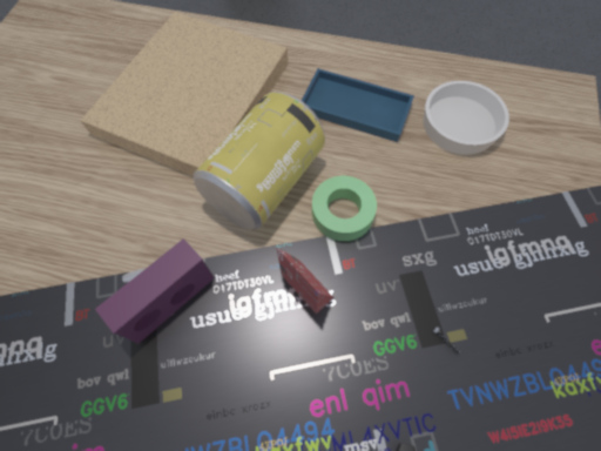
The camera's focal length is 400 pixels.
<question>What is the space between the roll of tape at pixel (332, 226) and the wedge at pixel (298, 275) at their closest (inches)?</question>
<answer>around 1.3in</answer>
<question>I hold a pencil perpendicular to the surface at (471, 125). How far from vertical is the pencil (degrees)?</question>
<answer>around 0 degrees</answer>
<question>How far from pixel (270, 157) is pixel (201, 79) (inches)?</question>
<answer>around 6.4in</answer>
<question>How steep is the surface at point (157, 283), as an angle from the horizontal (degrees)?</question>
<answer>around 0 degrees</answer>
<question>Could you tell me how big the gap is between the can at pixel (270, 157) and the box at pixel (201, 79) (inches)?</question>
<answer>around 0.3in</answer>
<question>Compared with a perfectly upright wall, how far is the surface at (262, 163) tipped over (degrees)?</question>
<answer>around 61 degrees</answer>
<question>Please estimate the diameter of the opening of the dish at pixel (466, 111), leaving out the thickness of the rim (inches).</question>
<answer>around 3.0in</answer>
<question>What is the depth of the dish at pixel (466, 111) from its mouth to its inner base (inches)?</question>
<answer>around 0.7in</answer>
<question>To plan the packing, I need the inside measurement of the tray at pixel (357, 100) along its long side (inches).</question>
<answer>around 4.1in</answer>
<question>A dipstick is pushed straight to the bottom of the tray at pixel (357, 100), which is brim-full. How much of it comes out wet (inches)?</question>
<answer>around 0.4in</answer>
